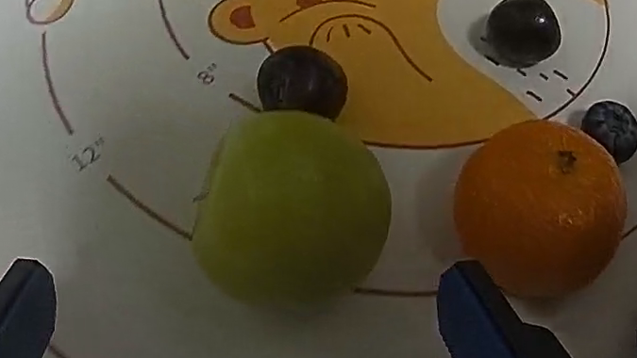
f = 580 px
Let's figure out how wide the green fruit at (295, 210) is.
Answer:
approximately 4.3 centimetres
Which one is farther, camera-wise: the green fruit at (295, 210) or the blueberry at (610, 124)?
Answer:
the blueberry
